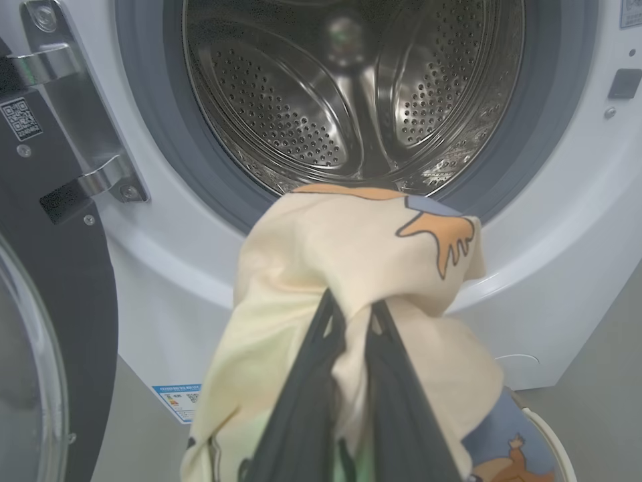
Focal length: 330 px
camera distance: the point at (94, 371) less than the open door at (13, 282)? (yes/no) no
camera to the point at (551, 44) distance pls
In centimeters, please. roughly 21.8 cm
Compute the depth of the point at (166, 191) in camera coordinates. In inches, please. roughly 11.4 in
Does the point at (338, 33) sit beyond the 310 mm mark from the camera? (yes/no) yes
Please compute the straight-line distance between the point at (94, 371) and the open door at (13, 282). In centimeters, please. roughly 15.8 cm
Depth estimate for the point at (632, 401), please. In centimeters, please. roughly 44.8 cm
